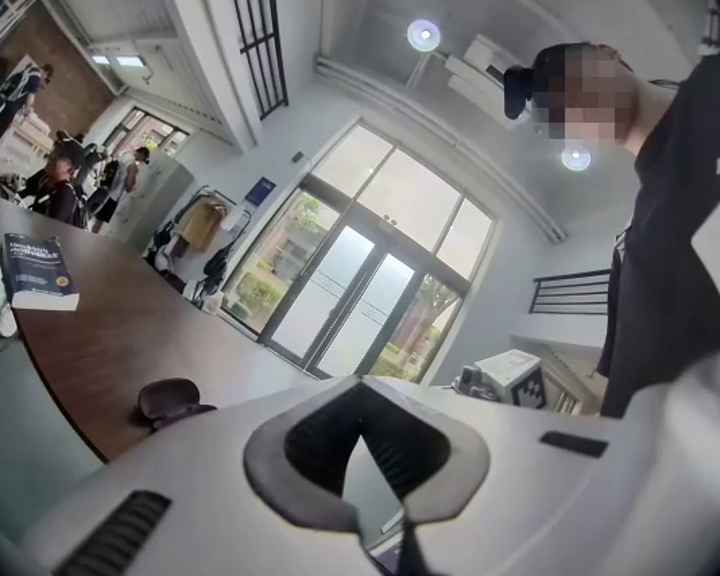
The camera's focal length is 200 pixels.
point (430, 360) camera depth: 3.2m
point (301, 153) camera depth: 2.8m
point (460, 145) camera depth: 3.0m
point (287, 309) camera depth: 3.0m
